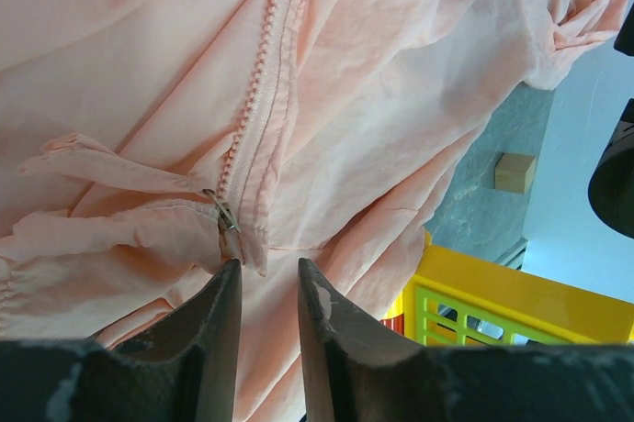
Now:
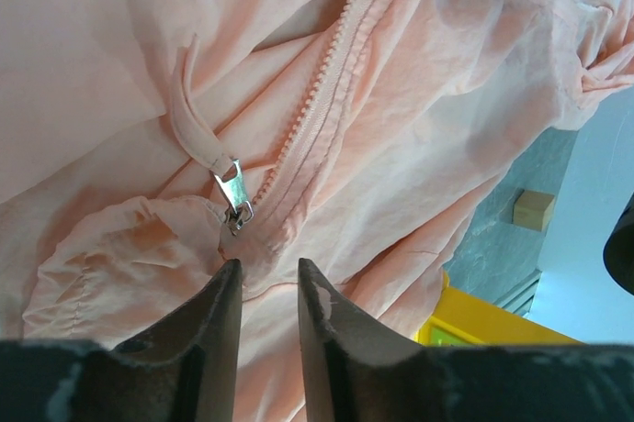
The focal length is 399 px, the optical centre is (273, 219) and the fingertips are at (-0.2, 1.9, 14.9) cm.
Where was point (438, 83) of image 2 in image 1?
[393, 32]
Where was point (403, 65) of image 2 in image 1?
[354, 15]
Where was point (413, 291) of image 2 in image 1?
[394, 250]
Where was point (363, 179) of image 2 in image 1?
[329, 133]
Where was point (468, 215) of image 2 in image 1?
[446, 170]
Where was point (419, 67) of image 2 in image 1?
[371, 16]
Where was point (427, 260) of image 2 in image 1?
[407, 216]
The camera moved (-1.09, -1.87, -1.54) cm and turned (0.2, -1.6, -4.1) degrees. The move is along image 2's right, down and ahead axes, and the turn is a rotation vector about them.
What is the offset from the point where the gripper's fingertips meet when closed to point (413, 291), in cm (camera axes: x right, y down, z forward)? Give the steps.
Same point in image 1: (394, 250)
Lens distortion: small
Without the rotation = (394, 250) rotated by (-0.2, 1.6, 4.1) degrees = (404, 261)
Shift in y = 261 - 291 = -30 px
Pixels from centre = 261 - 219 = 42 px
Depth = (focal length * move down - pixels from centre * move ahead) / shift = (399 * (-1.87) - 42 * (-1.54)) / (-30) = (-746.13 - (-64.68)) / (-30) = -681.45 / (-30) = 22.7 cm
Right of the camera = (x - centre x) * depth / focal length = (413 - 273) * 22.7 / 399 = 8.0 cm
Down from the camera = (y - centre y) * depth / focal length = (291 - 219) * 22.7 / 399 = 4.1 cm
From the fingertips = (right, down, depth) - fingertips = (8.0, 4.1, 22.7) - (-0.2, 1.9, 14.9) = (8.2, 2.2, 7.8) cm
Would the fingertips close on that exact spot? no
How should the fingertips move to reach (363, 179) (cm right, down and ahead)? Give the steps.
Same point in image 1: (329, 133)
Lens distortion: small
Without the rotation = (329, 133) rotated by (-0.2, 1.6, 4.1) degrees = (346, 139)
Shift in y = 139 - 179 = -40 px
Pixels from centre = 139 - 219 = -80 px
Depth = (focal length * move down - pixels from centre * move ahead) / shift = (399 * (-1.87) - (-80) * (-1.54)) / (-40) = (-746.13 - 123.2) / (-40) = -869.33 / (-40) = 21.7 cm
Right of the camera = (x - centre x) * depth / focal length = (363 - 273) * 21.7 / 399 = 4.9 cm
Down from the camera = (y - centre y) * depth / focal length = (179 - 219) * 21.7 / 399 = -2.2 cm
From the fingertips = (right, down, depth) - fingertips = (4.9, -2.2, 21.7) - (-0.2, 1.9, 14.9) = (5.1, -4.1, 6.8) cm
Would the fingertips close on that exact spot? no
